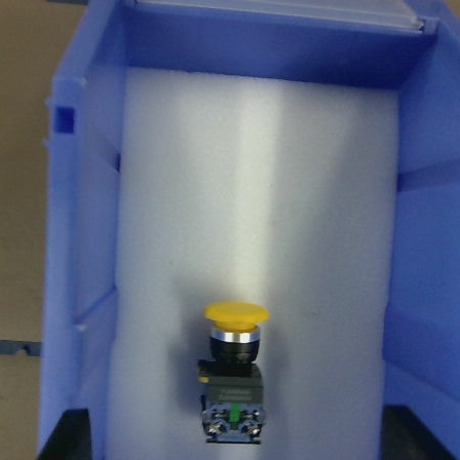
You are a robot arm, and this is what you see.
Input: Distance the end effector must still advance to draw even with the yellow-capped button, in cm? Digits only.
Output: 12.4
